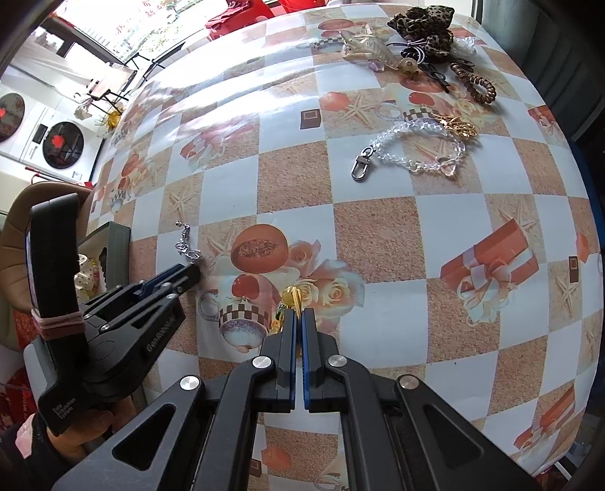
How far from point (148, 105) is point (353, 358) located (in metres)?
0.517

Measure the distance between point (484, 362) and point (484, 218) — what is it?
0.115 m

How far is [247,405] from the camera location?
57 mm

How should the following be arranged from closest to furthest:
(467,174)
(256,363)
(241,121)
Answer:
(256,363) → (467,174) → (241,121)

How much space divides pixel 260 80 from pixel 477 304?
1.087ft

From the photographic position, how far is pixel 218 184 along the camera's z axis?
217mm

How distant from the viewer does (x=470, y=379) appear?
125mm

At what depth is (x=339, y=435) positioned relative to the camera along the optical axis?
0.148 m

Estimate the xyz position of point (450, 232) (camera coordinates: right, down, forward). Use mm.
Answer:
(117, -20, 148)

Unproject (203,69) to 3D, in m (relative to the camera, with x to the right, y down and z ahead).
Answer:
(-0.157, -0.319, 0.272)

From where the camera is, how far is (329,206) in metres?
0.180

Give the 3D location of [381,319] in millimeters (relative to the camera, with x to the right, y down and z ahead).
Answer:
(61, 44, 156)

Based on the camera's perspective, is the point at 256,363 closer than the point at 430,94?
Yes

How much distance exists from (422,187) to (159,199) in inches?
11.16

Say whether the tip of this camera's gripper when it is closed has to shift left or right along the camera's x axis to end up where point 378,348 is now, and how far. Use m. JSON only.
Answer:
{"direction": "right", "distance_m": 0.058}

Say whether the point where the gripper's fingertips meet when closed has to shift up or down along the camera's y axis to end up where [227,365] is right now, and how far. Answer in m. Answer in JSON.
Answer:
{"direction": "down", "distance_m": 0.059}

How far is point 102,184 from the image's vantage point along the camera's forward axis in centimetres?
32.1

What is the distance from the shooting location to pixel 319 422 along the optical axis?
0.155 m

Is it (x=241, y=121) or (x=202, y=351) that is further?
(x=241, y=121)

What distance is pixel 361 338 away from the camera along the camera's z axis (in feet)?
0.518

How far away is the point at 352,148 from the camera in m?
0.181

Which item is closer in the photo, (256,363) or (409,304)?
(256,363)

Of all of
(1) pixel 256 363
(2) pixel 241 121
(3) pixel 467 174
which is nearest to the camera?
(1) pixel 256 363

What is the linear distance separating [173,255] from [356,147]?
208mm

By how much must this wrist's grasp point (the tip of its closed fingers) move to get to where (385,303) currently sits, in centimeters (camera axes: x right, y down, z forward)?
(6.3, -0.4, 2.8)

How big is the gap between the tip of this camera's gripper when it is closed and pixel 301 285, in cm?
5.1

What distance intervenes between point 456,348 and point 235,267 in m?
0.193
